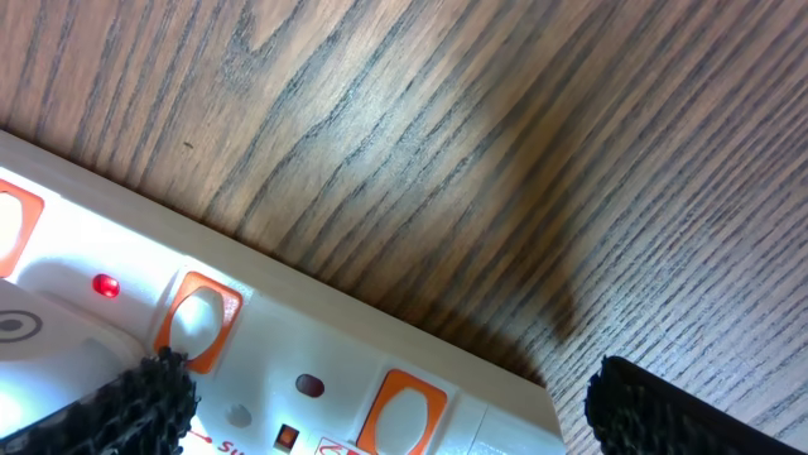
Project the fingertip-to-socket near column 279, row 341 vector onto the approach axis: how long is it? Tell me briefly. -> The socket near column 279, row 341: 0.005 m.
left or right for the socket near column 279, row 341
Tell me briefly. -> Left, I think.
